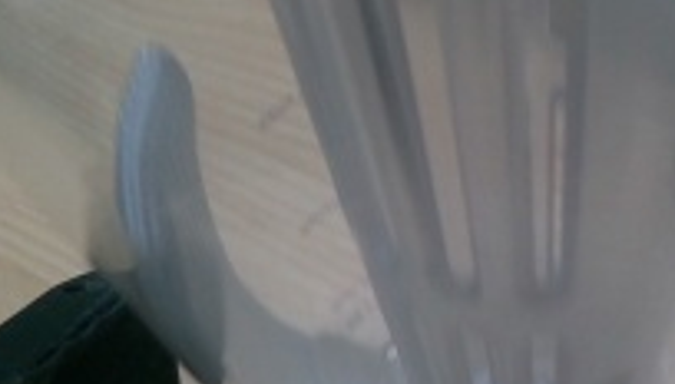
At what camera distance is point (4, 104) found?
0.270 m

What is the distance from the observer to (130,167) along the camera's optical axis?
0.233 m

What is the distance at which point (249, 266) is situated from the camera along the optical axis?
0.653 ft

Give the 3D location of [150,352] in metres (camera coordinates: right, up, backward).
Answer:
(-0.019, -0.017, -0.081)

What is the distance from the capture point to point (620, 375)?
0.495 feet

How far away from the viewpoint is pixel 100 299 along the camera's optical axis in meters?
0.077

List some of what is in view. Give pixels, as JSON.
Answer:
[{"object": "clear plastic cup", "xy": [514, 216]}]

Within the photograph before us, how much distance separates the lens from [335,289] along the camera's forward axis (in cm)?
18.7

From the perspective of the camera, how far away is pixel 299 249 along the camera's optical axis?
0.198 meters

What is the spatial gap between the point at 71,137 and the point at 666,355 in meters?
0.193

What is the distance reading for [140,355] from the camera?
79 mm

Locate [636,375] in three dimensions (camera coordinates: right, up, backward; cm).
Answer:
(6.6, -4.1, -15.0)
